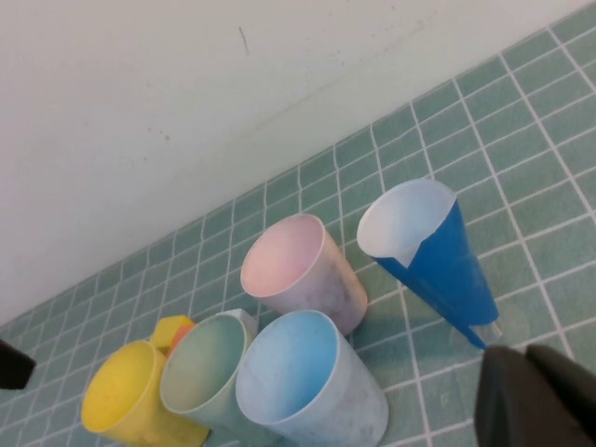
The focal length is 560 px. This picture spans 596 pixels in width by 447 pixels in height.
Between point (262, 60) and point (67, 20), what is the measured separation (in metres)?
0.186

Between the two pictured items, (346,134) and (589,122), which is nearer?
(589,122)

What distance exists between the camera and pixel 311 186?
1.923ft

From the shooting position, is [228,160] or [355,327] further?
[228,160]

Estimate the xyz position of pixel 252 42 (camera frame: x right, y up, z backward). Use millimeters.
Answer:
(-38, 186, -553)

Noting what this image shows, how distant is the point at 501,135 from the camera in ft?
1.577

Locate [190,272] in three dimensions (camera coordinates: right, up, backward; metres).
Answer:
(-0.110, -0.044, -0.611)

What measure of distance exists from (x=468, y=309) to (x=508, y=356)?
226 millimetres

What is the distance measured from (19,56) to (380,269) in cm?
40.8

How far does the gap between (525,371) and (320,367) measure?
0.294 m

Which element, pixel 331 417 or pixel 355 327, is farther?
pixel 355 327

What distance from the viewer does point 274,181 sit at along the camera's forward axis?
633 mm

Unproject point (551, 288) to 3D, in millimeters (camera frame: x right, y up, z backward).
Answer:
(169, -36, -368)

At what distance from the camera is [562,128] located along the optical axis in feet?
1.469

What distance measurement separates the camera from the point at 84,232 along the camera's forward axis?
2.369 feet

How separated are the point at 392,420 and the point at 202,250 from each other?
32.3 cm

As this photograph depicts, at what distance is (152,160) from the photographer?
648 millimetres

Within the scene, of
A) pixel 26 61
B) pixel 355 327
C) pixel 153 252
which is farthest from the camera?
pixel 153 252

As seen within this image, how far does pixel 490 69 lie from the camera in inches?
21.51

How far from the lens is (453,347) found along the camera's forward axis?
0.378 metres

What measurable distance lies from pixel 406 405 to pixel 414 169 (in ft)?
0.736

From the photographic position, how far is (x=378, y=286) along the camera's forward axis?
44.5 cm

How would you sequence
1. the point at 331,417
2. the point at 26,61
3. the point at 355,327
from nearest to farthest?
the point at 331,417, the point at 355,327, the point at 26,61
